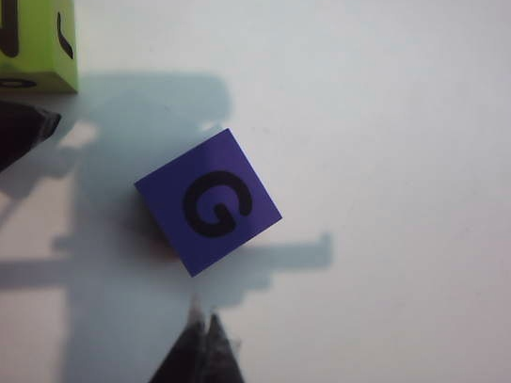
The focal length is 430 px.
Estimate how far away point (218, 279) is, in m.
0.25
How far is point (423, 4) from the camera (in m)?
0.28
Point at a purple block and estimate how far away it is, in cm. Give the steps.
Pixel: (207, 199)
Endpoints: (163, 230), (255, 173)
Size in pixels = √((255 − 163)² + (230 − 173)²) = 108 px
Real size ≈ 4.9 cm
Depth = focal length × real size ÷ size in pixels = 430 × 4.9 ÷ 108 = 19.5 cm
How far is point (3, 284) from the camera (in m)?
0.23
